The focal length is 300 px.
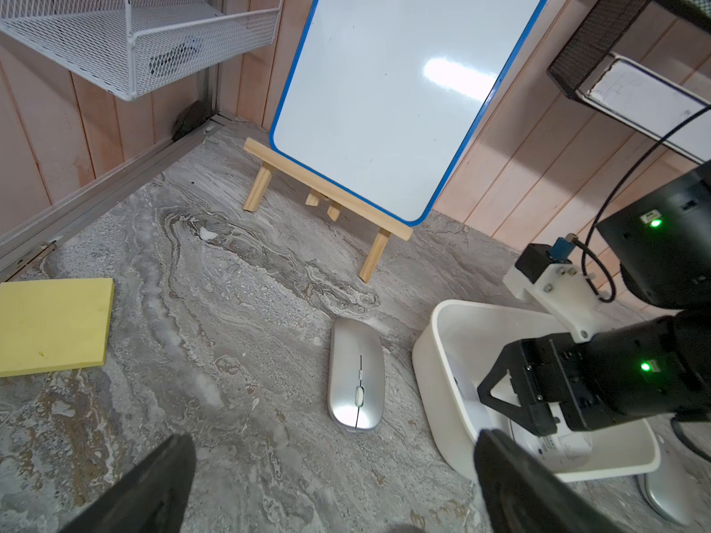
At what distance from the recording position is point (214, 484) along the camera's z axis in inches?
7.99

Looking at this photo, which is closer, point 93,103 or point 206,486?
point 206,486

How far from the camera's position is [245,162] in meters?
0.46

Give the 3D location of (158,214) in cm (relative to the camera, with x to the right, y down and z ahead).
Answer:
(-22.9, -5.6, 33.3)

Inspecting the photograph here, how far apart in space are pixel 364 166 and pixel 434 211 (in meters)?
0.28

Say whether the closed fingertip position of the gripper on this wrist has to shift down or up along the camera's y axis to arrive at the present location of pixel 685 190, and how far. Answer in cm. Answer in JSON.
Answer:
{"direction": "up", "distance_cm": 8.6}

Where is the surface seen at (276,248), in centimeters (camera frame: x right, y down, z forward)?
(-10.1, -2.1, 37.1)

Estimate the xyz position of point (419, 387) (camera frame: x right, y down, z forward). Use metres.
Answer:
(0.065, 0.118, 0.315)

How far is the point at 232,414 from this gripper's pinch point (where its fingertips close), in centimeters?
18.0

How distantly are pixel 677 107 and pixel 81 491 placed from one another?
608mm

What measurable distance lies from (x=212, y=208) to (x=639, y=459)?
51.9 cm

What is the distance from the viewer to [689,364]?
175mm

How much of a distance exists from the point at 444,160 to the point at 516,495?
1.016 feet

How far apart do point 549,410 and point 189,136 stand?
55.8cm

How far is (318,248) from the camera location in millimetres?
398

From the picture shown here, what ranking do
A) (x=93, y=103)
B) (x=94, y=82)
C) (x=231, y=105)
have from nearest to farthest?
(x=94, y=82) < (x=93, y=103) < (x=231, y=105)

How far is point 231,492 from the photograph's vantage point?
204 millimetres

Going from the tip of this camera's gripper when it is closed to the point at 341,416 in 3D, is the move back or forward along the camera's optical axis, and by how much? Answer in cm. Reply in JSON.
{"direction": "forward", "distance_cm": 16.2}

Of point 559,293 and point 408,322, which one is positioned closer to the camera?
point 559,293

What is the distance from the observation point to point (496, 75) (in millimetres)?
313

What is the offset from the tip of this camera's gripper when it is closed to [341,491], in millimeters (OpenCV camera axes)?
(-5, 114, 139)

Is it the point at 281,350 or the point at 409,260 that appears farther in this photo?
the point at 409,260

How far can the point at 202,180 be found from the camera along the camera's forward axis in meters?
0.40

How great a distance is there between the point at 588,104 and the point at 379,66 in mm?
244

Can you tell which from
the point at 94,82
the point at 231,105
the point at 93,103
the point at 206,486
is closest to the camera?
the point at 206,486

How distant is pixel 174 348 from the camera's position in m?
0.25

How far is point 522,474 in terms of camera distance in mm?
75
